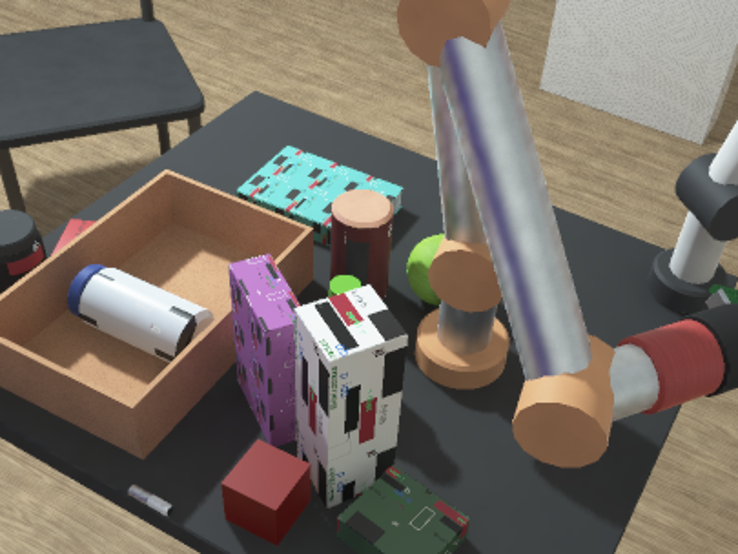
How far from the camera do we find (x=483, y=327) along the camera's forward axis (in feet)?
2.995

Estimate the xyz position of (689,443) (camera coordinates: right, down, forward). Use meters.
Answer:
(0.685, 0.356, 1.893)

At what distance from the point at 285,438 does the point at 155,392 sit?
0.423ft

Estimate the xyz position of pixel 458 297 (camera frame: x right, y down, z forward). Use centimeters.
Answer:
(8.6, 2.0, 86.9)

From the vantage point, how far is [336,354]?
0.702m

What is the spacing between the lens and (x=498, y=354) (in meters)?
0.936

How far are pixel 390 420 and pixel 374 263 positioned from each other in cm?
24.2

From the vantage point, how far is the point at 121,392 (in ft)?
3.014

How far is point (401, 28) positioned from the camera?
0.713 meters

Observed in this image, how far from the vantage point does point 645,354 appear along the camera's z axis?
73.4 cm

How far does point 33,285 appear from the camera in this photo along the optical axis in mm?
941

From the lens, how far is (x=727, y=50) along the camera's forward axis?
2561 mm

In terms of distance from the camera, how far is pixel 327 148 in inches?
49.65

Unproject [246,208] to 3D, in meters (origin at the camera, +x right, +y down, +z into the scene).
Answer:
(-0.137, -0.076, 1.040)
